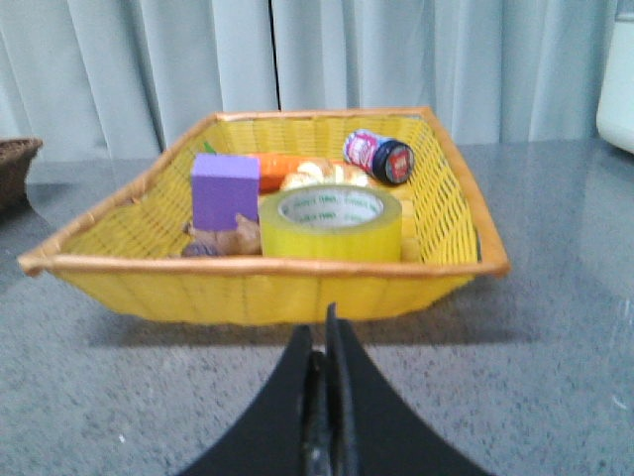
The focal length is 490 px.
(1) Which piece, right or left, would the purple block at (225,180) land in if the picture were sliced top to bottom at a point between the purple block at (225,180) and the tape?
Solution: left
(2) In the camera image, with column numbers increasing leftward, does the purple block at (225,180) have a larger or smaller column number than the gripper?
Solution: larger
